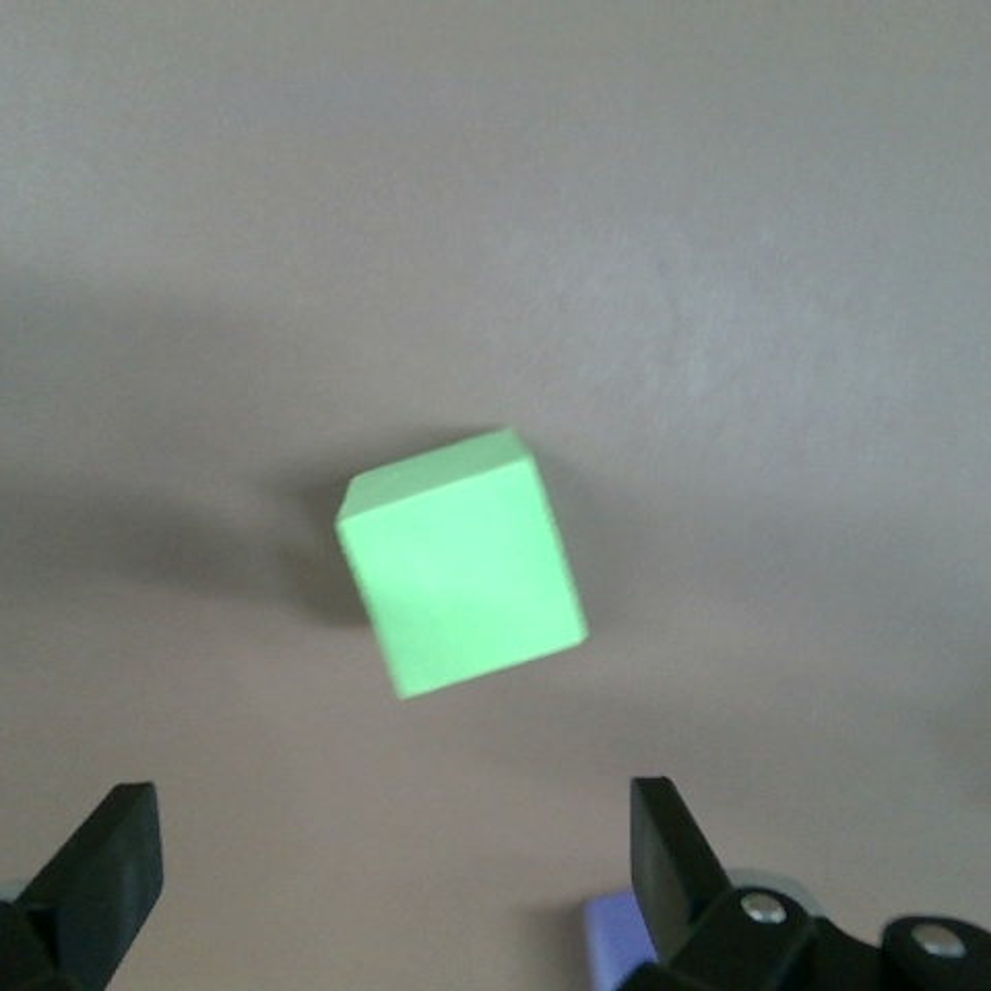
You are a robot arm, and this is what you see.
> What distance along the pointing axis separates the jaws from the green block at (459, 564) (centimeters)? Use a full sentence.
Looking down the gripper's axis, the fingertips are behind the green block at (459, 564) by 7.1 cm.
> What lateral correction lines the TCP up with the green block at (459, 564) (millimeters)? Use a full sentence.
Measured sideways from the fingers, the position of the green block at (459, 564) is 14 mm right.
